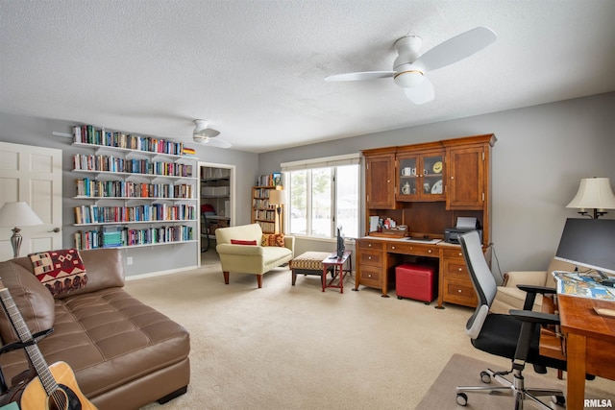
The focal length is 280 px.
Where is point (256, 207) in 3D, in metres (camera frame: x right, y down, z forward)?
(-1.14, 0.06, 6.29)

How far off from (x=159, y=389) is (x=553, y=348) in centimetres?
217

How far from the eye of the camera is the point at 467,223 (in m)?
3.51

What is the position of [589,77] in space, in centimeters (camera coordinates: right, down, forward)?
(257, -116, 258)

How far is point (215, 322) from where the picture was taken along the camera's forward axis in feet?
9.86

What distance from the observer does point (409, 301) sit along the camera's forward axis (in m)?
3.63

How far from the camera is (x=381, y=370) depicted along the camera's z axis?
214 centimetres

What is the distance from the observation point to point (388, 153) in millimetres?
4055

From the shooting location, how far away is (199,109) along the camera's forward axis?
3.50 meters

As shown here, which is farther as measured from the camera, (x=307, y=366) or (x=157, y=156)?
(x=157, y=156)

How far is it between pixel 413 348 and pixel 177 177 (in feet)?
14.7

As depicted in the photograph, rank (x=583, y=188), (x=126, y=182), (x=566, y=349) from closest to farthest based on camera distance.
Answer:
(x=566, y=349) → (x=583, y=188) → (x=126, y=182)

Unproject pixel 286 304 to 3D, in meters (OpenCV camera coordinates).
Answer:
(-0.26, 1.24, 3.51)

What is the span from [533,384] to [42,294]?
3374mm

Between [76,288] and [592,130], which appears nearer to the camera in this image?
[76,288]

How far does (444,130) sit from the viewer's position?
13.0 ft

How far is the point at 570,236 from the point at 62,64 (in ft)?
14.4

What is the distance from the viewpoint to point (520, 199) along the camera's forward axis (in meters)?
3.39

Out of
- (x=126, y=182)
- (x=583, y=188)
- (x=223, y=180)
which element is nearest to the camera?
(x=583, y=188)

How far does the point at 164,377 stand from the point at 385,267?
9.52 ft

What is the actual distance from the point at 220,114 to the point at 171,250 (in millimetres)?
2817

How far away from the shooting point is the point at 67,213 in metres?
4.07
